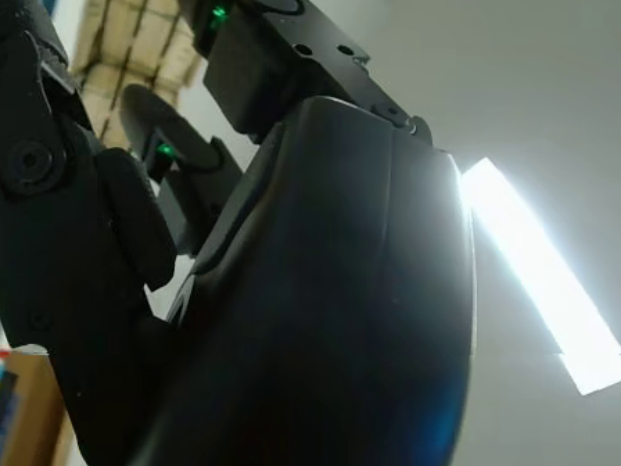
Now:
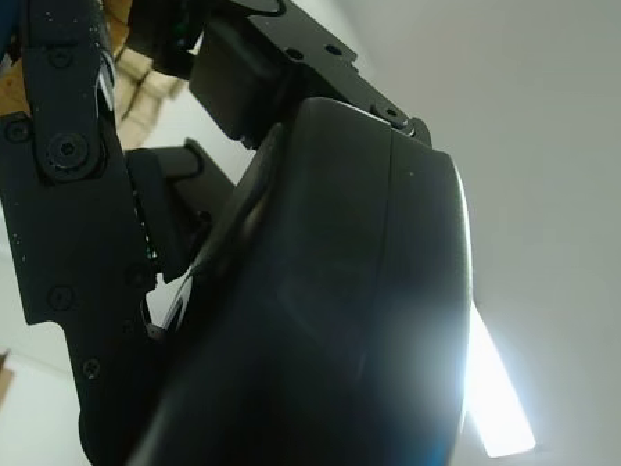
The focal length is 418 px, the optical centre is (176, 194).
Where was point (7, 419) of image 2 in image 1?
hidden
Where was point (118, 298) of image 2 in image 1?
on the gripper
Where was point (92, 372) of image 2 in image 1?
on the gripper
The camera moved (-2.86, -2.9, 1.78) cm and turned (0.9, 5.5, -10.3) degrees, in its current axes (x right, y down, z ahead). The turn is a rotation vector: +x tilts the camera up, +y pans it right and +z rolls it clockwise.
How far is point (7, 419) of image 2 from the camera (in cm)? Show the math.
Same point in image 1: hidden, so can't triangulate
Depth by eye ≈ 272.9 cm
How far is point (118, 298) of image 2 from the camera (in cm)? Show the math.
Same point in image 1: it moves with the camera, so can't triangulate
Depth by eye ≈ 7.2 cm
